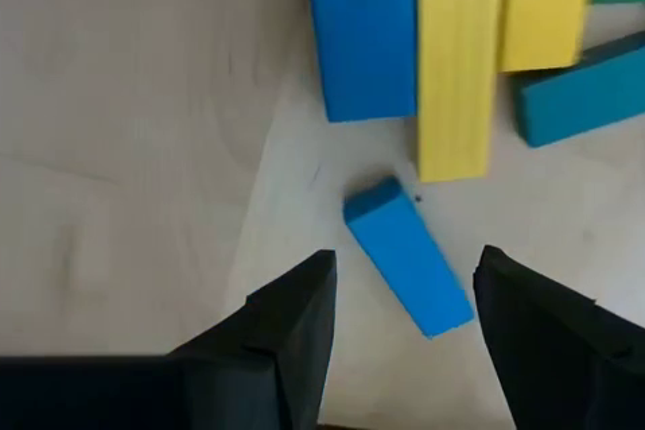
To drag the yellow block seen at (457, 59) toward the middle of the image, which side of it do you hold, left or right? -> Left
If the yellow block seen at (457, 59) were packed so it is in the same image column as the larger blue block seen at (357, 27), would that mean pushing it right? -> No
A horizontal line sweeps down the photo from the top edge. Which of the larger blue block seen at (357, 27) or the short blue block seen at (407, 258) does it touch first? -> The larger blue block
